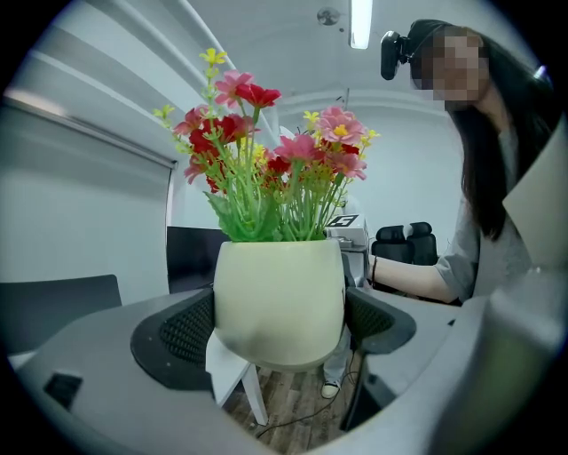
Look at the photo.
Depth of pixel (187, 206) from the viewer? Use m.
0.831
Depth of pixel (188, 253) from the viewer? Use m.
0.588
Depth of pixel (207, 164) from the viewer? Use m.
0.082
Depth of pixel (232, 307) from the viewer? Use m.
0.071
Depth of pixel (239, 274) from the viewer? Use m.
0.072
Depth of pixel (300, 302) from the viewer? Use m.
0.066
